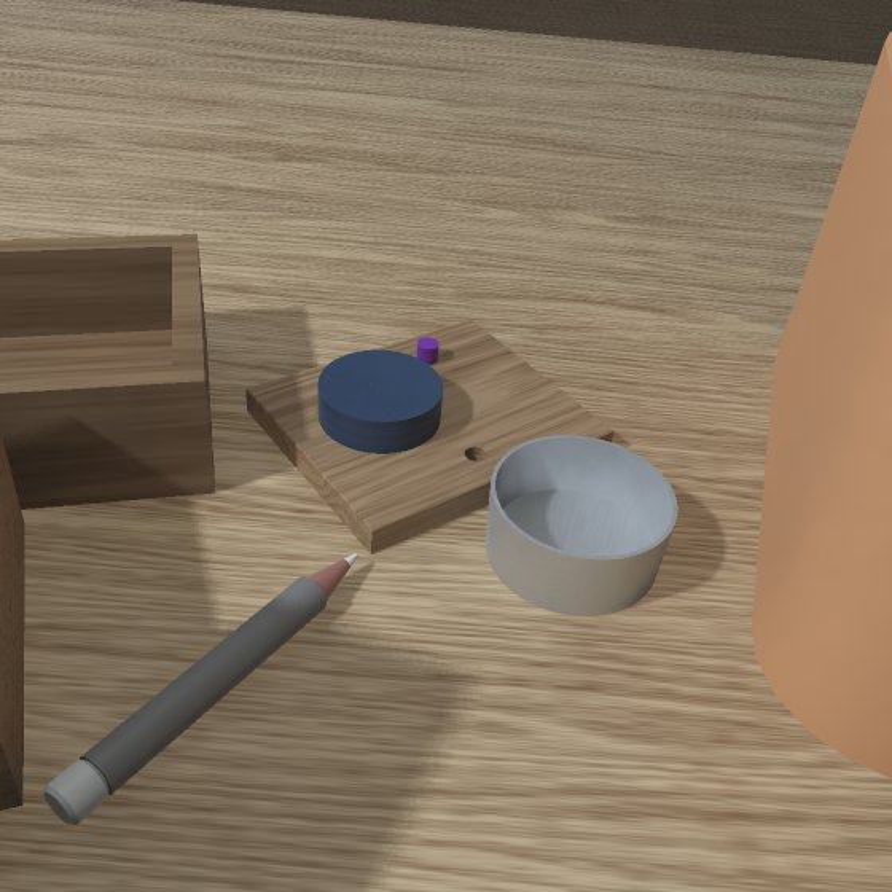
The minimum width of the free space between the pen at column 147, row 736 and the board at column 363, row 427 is 0.7 centimetres.
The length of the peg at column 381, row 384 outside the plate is 1.2 centimetres.
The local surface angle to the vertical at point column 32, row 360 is 90°.
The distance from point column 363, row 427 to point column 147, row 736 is 11.2 centimetres.
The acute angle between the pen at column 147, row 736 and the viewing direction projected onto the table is 32°.
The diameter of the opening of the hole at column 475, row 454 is 0.7 centimetres.
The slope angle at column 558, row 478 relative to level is 88°.
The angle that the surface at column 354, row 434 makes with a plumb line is 0°.
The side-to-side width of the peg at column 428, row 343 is 0.8 centimetres.
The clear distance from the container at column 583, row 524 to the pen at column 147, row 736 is 3.7 centimetres.
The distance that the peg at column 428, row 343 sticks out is 0.7 centimetres.
